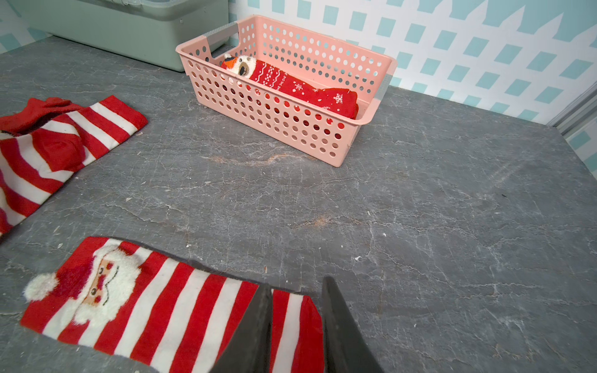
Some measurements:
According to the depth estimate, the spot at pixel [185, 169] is 28.4 cm from the camera.
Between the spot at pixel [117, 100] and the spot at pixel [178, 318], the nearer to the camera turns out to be the spot at pixel [178, 318].
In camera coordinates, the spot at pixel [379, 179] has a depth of 30.7 cm.
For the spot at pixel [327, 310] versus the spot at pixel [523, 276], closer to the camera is the spot at pixel [327, 310].
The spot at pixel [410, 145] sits 35.9 cm from the camera.
